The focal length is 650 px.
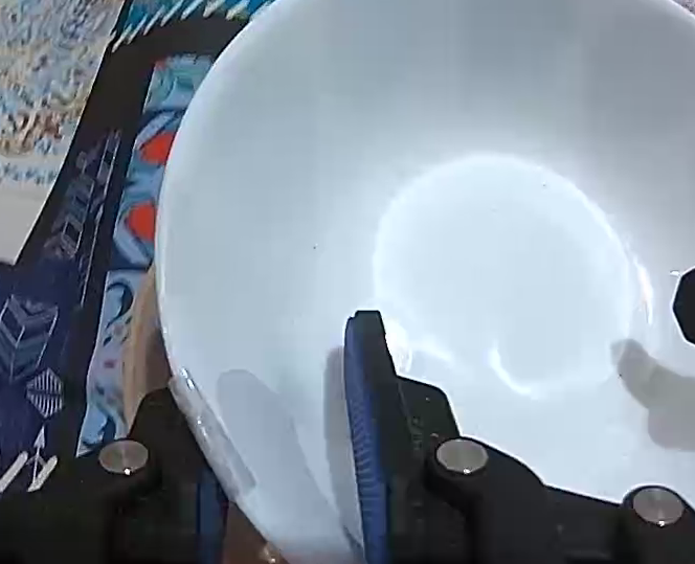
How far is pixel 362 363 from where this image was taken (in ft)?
0.348

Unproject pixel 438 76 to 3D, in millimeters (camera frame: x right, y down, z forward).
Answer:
(21, -46, 140)

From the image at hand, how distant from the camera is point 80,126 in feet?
0.798

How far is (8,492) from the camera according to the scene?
15.9cm

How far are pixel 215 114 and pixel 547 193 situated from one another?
88 mm

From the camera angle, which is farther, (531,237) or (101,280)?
(101,280)

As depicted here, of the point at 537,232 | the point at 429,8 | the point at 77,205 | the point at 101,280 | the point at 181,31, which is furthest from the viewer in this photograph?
the point at 181,31

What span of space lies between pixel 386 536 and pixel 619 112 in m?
0.119

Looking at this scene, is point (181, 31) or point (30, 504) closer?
point (30, 504)

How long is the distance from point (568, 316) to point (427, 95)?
6.1 centimetres

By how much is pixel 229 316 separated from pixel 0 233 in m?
0.146

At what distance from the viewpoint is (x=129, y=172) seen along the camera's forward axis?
8.30 inches

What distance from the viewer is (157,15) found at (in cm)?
26.2

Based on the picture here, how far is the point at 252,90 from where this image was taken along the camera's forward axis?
0.358 feet

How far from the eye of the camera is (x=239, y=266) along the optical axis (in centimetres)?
10.8

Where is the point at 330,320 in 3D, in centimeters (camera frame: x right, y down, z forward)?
(-0.3, 0.8, 13.1)

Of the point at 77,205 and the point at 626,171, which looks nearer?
the point at 626,171

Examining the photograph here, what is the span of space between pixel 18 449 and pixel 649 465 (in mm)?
165

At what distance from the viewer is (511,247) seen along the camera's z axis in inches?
5.85

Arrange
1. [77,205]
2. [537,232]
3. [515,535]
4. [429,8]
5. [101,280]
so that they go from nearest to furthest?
[515,535], [429,8], [537,232], [101,280], [77,205]

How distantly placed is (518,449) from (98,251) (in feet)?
0.464

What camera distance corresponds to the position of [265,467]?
8.7 cm

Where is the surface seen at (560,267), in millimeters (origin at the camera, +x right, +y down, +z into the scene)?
(51, -2, 149)
